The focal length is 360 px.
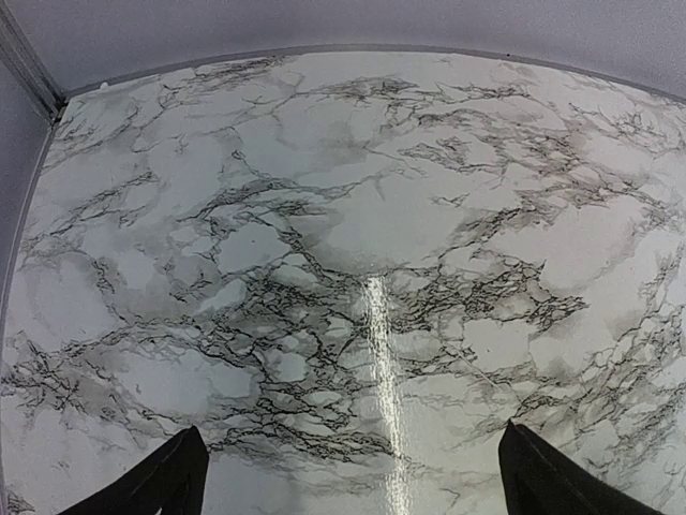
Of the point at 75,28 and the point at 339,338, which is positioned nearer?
the point at 339,338

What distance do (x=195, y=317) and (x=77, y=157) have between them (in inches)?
9.71

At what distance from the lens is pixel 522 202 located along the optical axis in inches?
12.02

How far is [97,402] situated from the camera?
0.226 meters

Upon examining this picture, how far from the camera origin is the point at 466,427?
0.235m

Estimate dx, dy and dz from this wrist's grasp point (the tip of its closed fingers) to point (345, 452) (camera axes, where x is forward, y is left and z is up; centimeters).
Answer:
(13.4, 0.4, -7.5)

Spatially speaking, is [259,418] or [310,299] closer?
[259,418]

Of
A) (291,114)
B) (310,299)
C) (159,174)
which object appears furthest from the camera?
(291,114)

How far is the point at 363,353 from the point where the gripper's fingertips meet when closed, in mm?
160

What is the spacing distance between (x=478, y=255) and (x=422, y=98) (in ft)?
0.592

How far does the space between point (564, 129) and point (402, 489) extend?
15.67 inches

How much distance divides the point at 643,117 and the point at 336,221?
0.486m

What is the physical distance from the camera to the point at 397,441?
0.756 ft

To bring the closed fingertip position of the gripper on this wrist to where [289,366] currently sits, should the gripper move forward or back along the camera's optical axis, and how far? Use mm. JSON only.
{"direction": "forward", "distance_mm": 154}

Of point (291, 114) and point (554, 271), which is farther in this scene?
point (291, 114)

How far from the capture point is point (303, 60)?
1.189ft

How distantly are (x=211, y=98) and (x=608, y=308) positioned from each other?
44.3 centimetres

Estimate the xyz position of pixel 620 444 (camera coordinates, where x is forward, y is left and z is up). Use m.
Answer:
(0.226, -0.234, -0.155)

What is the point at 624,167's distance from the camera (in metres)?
0.335

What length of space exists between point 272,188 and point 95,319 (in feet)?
0.623

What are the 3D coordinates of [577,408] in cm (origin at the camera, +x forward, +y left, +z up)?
(23.9, -18.5, -11.6)

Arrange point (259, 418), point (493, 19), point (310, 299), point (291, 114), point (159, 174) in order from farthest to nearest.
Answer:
point (493, 19) > point (291, 114) > point (159, 174) > point (310, 299) > point (259, 418)

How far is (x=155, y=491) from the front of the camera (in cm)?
6.5

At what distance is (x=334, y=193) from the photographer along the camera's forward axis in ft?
0.978

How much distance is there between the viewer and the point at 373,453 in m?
0.227

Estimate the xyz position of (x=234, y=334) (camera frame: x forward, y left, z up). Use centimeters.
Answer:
(25.3, 8.5, -5.0)

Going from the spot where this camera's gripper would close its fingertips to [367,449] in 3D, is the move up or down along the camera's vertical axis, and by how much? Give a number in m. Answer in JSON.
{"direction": "down", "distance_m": 0.073}
